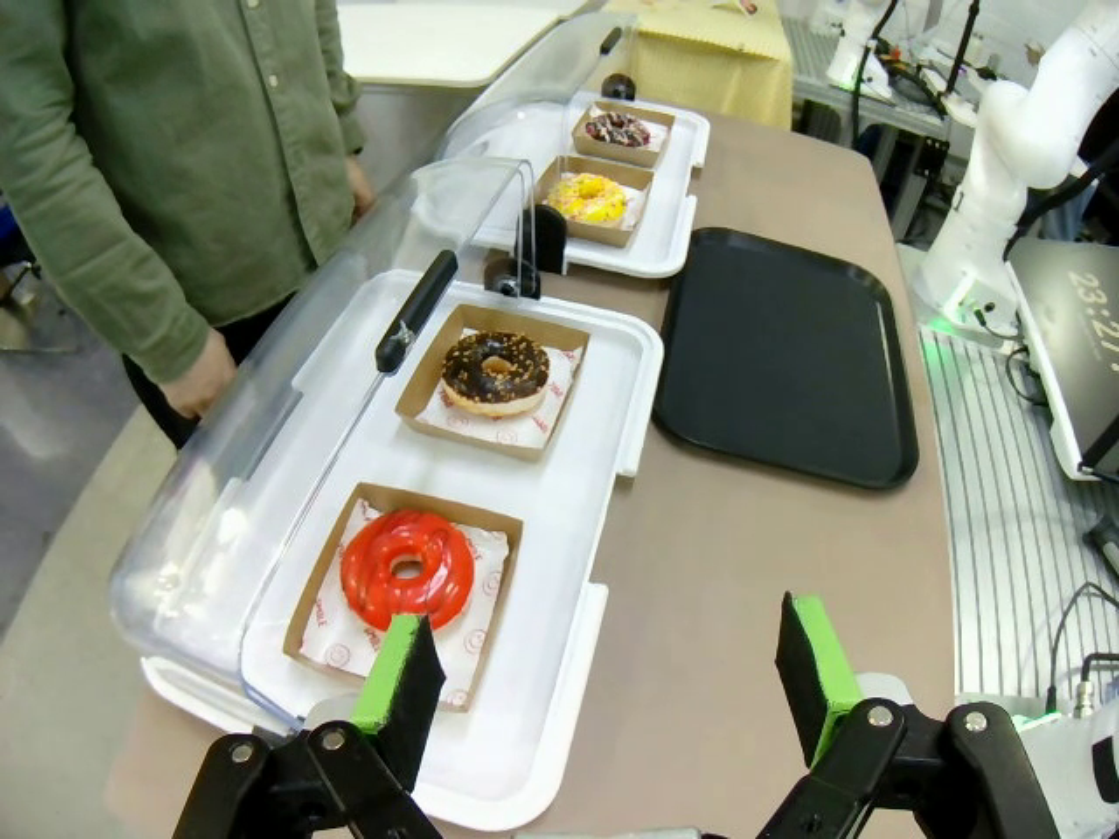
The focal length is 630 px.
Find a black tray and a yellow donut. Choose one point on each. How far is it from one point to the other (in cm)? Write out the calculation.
Black tray: at (782, 374), depth ≈ 60.2 cm
Yellow donut: at (584, 196), depth ≈ 72.2 cm
Gap across the image ≈ 29.4 cm
Depth gap = 72.2 - 60.2 = 12.0 cm
Distance = √(gap across the image² + depth gap²) = √(29.4² + 12.0²) = 31.8 cm
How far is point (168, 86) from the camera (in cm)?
42.8
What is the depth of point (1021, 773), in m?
0.07
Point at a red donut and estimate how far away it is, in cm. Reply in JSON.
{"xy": [413, 533], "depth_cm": 42.5}
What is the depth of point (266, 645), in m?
0.40
